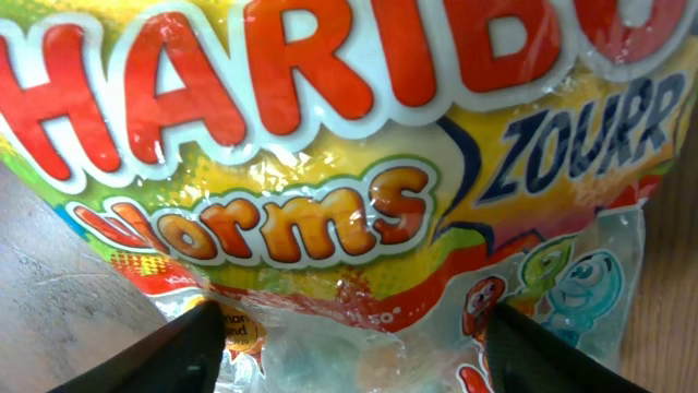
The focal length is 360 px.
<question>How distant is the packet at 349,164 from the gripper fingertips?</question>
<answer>About 2 in</answer>
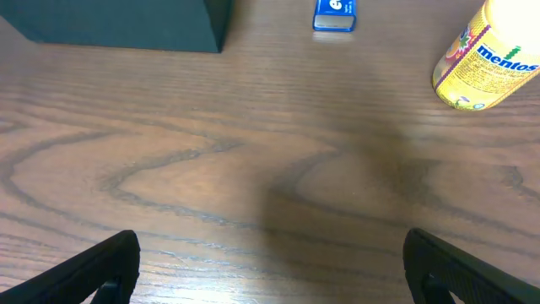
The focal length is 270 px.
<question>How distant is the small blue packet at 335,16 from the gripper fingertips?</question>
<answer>About 9 in</answer>
